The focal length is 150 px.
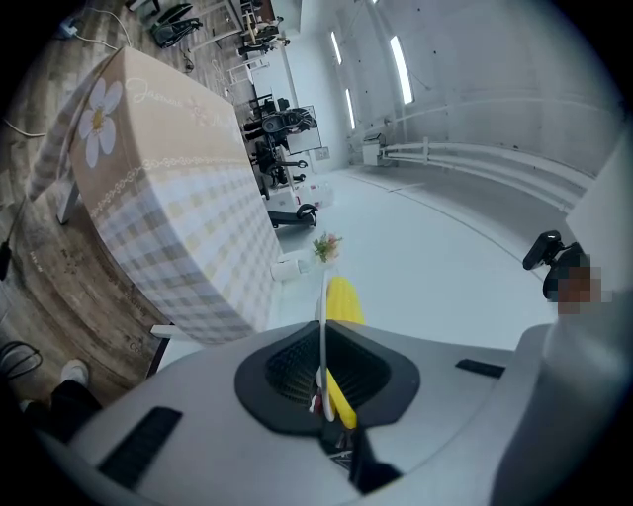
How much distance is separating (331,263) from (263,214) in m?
0.462

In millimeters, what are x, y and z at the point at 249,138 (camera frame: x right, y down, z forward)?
(-1428, -2302, 2542)

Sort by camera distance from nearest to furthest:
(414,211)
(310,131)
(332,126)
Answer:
(414,211) < (310,131) < (332,126)

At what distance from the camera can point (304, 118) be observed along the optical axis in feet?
7.899

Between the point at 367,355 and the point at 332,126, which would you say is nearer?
the point at 367,355

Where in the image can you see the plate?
[322, 316]

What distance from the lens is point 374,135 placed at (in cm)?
320.1

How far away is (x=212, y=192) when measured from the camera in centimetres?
33.3

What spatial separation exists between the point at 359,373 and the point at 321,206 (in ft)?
5.920

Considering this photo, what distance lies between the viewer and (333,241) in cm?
72.6

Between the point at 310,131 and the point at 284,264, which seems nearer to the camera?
the point at 284,264

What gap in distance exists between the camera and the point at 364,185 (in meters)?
2.380

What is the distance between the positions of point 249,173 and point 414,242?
3.329ft

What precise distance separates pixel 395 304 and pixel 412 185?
2092mm

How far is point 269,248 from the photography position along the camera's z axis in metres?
0.720

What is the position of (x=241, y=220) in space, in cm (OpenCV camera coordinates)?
(-26.6, -9.8, 48.3)

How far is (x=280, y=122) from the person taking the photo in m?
2.356

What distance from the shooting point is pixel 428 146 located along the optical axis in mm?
1497

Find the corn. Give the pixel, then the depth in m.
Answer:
(342,302), 0.141 m
